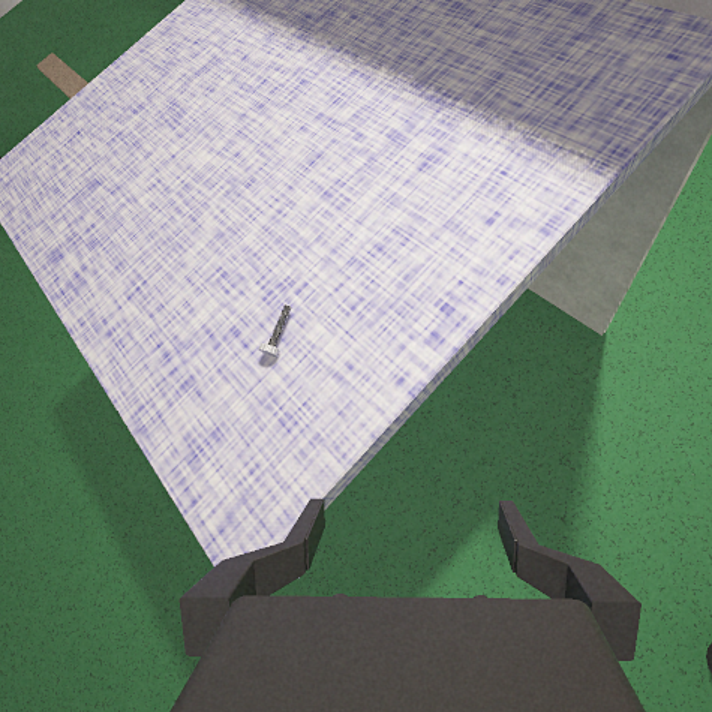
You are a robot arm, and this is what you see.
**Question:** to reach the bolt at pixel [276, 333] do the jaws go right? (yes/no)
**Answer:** no

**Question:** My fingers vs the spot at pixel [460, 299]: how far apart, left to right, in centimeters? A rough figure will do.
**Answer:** 4 cm to the right

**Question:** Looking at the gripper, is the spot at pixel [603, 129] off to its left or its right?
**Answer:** right

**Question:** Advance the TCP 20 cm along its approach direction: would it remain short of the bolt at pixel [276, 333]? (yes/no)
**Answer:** yes

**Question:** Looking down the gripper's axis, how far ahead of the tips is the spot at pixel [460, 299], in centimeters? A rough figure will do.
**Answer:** ~23 cm

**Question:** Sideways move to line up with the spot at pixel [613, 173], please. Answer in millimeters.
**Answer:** 192 mm to the right

